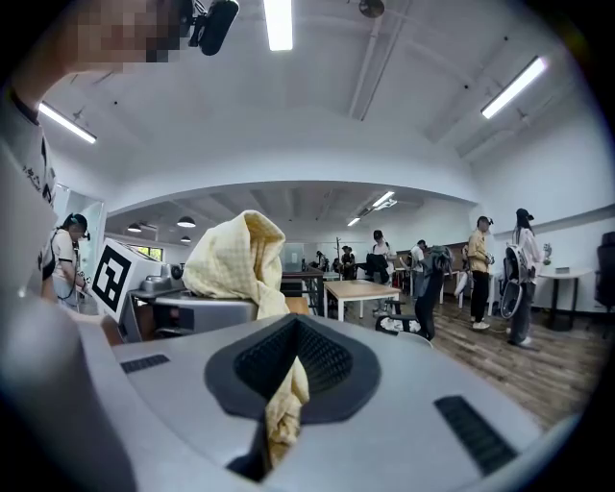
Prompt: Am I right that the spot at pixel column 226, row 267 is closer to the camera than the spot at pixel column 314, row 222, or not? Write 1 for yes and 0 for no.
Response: 1

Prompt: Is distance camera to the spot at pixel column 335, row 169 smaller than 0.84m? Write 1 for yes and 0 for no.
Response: 0

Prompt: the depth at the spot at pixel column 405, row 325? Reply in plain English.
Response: Approximately 0.94m.

